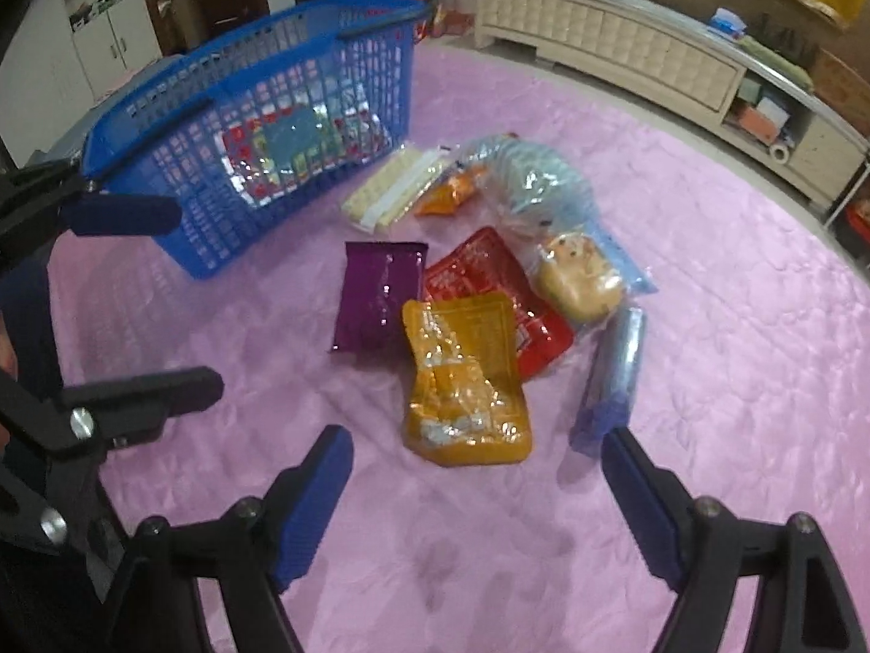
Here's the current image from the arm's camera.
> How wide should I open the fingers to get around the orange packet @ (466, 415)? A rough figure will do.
Somewhere near 52 mm.
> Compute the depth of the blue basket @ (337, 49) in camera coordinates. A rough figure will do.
The camera is 162 mm from the blue basket @ (337, 49).
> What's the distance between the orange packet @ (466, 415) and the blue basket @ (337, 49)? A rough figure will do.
Around 216 mm, point to point.
